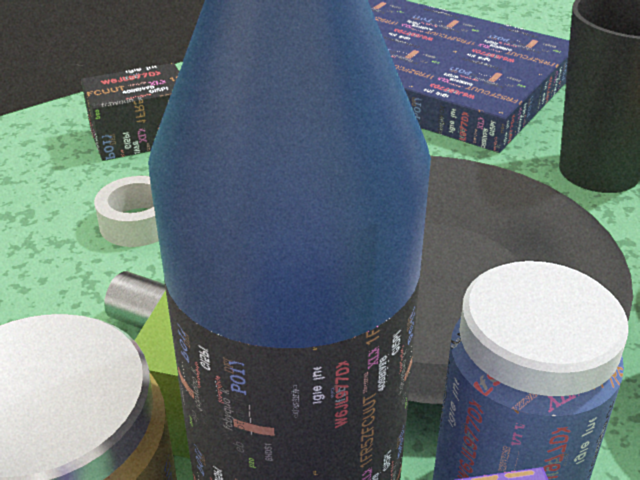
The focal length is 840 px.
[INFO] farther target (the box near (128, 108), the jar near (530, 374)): The box
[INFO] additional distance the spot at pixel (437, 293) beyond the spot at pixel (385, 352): 222 millimeters
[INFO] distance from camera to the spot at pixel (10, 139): 594 millimeters
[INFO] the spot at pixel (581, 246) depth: 469 millimeters
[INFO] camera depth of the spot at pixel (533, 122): 614 millimeters
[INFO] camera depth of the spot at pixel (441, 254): 485 millimeters
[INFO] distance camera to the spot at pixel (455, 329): 308 millimeters
